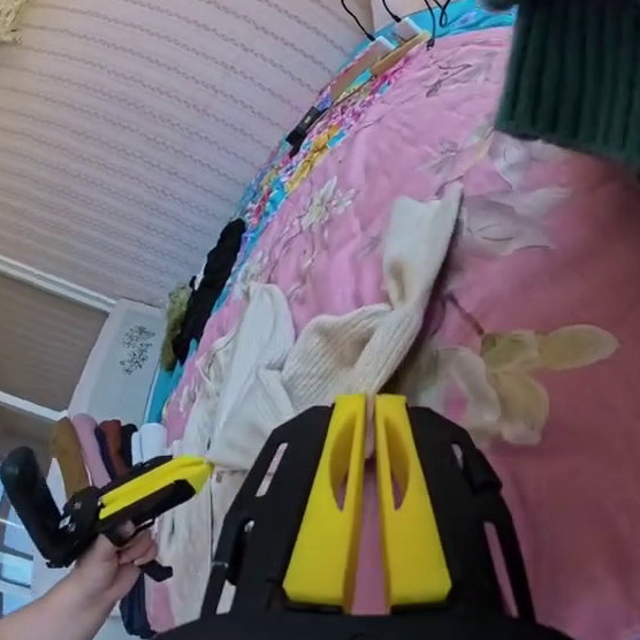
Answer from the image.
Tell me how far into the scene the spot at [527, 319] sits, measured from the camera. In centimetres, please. 15.3
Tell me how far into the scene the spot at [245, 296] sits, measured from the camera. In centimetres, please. 70.5
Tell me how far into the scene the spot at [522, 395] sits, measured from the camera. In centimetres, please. 13.8
